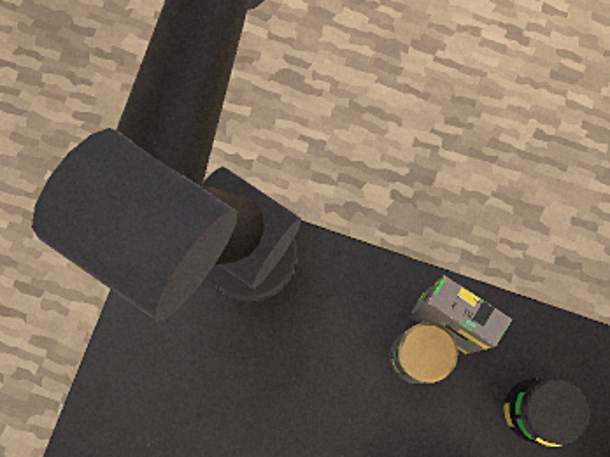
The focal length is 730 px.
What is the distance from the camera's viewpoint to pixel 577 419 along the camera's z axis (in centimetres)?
88.3

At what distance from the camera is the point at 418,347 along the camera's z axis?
89.4cm

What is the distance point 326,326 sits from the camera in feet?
3.313

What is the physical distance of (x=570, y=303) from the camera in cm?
170.9

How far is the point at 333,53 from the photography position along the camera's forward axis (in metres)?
1.851

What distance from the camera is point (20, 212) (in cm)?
176.1

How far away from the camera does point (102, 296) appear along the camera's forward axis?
1716 mm

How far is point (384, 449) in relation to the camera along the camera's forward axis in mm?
973

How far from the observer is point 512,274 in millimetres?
1725
